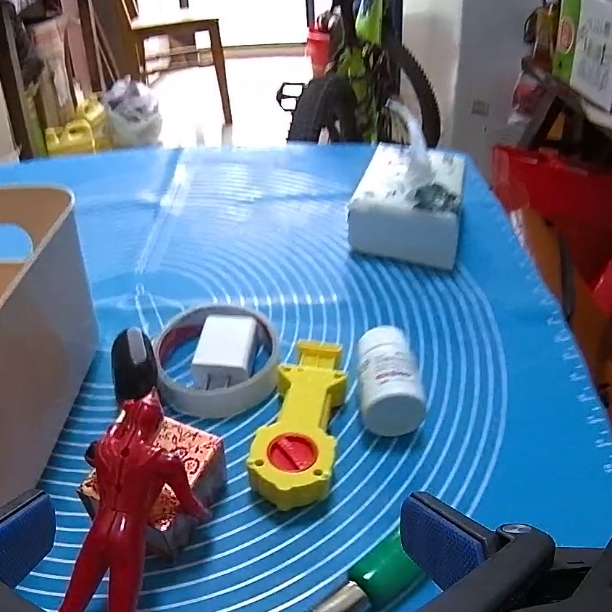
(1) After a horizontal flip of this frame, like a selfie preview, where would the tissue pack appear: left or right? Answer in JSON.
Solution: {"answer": "left"}
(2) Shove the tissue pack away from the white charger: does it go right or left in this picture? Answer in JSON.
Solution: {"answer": "right"}
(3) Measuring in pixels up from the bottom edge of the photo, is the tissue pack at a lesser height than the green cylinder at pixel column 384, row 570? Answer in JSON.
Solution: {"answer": "no"}
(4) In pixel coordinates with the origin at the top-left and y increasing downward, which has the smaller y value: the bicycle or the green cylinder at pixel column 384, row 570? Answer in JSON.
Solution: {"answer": "the bicycle"}
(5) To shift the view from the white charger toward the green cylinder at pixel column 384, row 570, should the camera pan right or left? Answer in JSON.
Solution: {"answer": "right"}
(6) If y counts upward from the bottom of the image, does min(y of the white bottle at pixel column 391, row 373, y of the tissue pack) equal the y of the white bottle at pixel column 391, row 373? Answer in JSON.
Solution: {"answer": "yes"}
